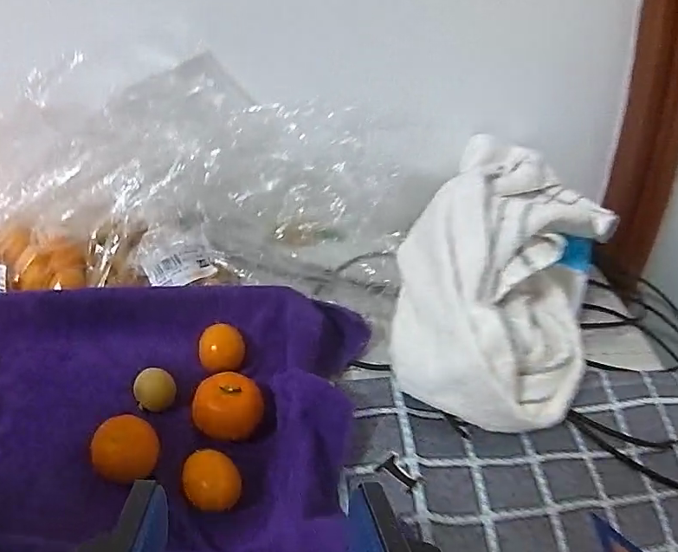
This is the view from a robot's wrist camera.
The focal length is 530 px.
Query: From the camera, how far is the pale fruit @ (152, 388)? Tell me briefly.
Result: Around 31.0 cm.
Query: From the camera, how far is the purple towel @ (66, 395)? Tell me briefly.
Result: Around 32.0 cm.
Query: From the camera, how far is the point at (54, 11)? Tell me briefly.
Result: Around 37.6 cm.
Query: From the camera, how far is the point at (99, 386)? Tell me briefly.
Result: Around 32.9 cm.
Query: From the camera, how far is the point at (487, 48)? Tell me briefly.
Result: Around 45.9 cm.
Query: From the camera, how far is the point at (566, 174)? Tell me briefly.
Result: Around 54.1 cm.
Query: What depth does the camera see the point at (62, 467) at? Tell me briefly.
Result: Around 27.4 cm.
